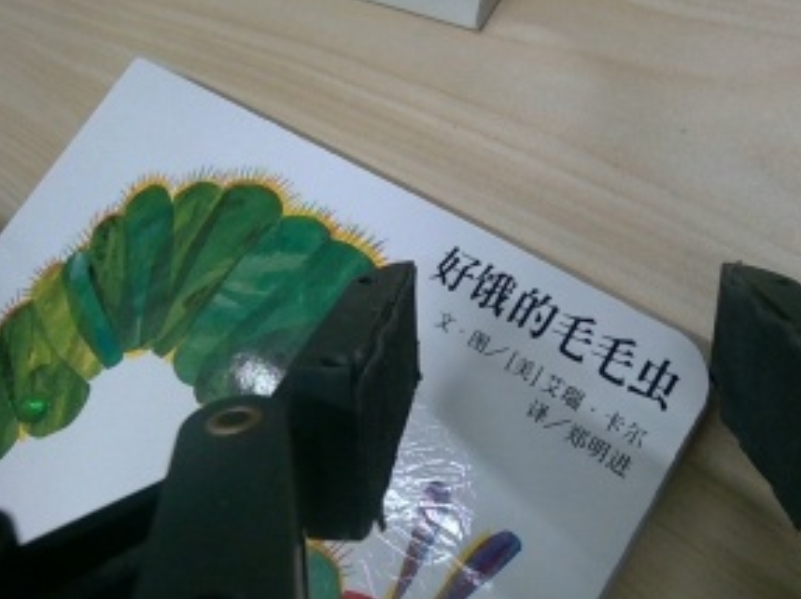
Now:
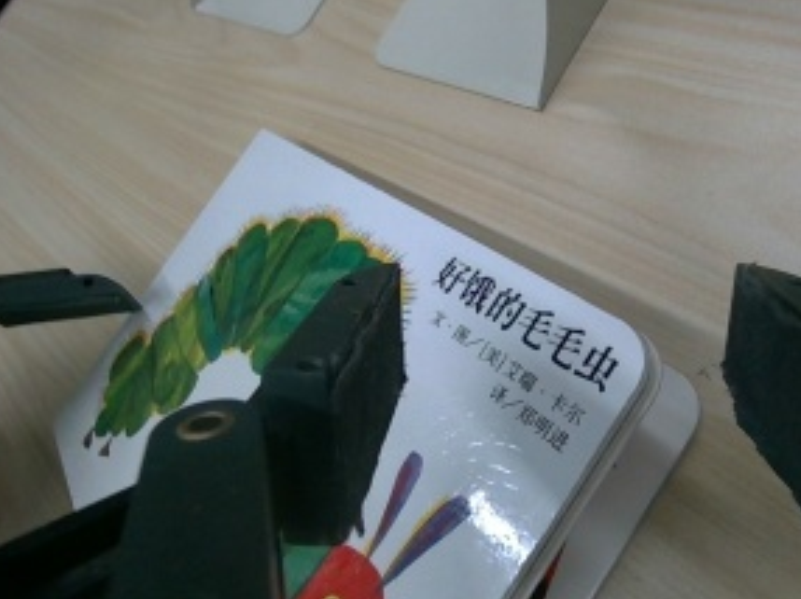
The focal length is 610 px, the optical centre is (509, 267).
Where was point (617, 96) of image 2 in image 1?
[572, 15]
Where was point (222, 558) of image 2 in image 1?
on the gripper
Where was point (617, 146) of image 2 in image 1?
[571, 74]
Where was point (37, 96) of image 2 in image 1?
out of view
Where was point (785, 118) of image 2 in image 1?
[774, 43]
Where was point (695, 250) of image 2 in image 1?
[664, 198]
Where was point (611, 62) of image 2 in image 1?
out of view
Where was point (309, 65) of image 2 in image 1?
out of view
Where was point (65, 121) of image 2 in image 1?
out of view
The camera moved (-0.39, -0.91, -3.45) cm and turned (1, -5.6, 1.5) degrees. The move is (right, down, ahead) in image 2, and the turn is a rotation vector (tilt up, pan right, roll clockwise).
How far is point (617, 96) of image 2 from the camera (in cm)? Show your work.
Match in image 1: (572, 15)
Lens distortion: small
Without the rotation = (572, 15) rotated by (-1, 5.6, -1.5) degrees = (626, 21)
Shift in y = 21 - 96 = -75 px
Pixels from centre = 21 - 267 = -246 px
Depth = (focal length * move down - pixels from centre * move ahead) / shift = (610 * (-0.91) - (-246) * (-3.45)) / (-75) = (-555.1 - 848.7) / (-75) = -1403.8 / (-75) = 18.7 cm
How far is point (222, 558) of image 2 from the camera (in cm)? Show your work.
Match in image 1: it moves with the camera, so can't triangulate
Depth ≈ 5.0 cm
